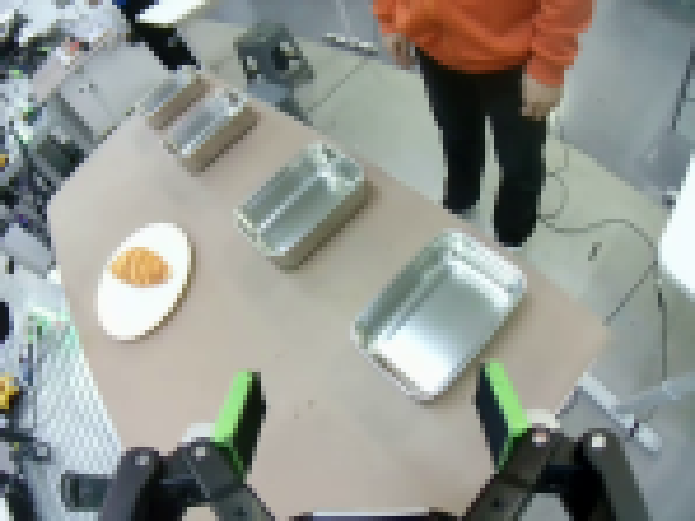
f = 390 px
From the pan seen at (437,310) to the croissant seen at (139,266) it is 18.8 inches.
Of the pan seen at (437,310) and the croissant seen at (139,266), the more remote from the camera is the croissant.
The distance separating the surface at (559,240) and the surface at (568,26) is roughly 40.2 inches.
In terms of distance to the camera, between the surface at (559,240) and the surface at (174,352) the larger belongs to the surface at (559,240).
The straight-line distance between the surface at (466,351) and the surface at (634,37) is 110.7 inches.
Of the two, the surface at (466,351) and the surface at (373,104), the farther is the surface at (373,104).
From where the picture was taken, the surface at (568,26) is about 20.4 inches away.
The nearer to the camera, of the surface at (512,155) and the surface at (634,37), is the surface at (512,155).
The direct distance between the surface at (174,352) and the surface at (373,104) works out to 74.7 inches.
